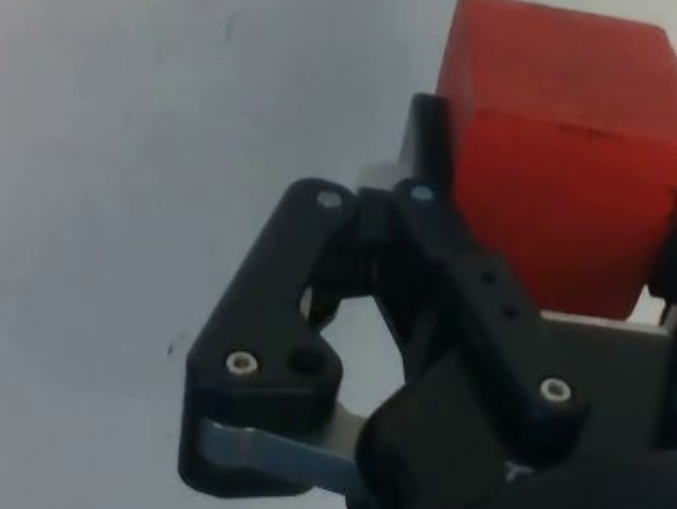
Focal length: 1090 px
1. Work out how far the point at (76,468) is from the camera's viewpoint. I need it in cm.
57.7 cm or so.
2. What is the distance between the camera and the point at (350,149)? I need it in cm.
It's roughly 43.0 cm from the lens.
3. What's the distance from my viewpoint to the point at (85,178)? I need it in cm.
About 44.3 cm from the camera.
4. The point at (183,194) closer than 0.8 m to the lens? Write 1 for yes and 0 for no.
1
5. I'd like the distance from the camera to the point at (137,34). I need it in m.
That's 0.397 m.
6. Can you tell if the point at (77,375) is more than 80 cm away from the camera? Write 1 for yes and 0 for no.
0
